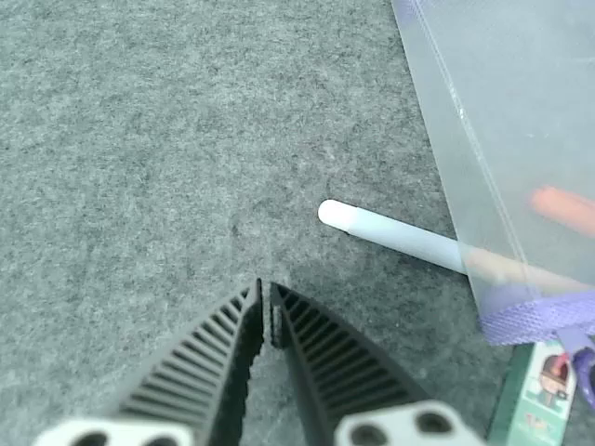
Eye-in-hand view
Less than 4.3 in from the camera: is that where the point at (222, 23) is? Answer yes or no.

no

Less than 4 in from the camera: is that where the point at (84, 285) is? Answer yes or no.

no

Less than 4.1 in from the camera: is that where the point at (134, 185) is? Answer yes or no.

no

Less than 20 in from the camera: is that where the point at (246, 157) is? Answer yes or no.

yes

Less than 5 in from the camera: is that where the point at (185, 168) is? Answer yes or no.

no

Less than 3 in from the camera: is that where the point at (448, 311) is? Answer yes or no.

no

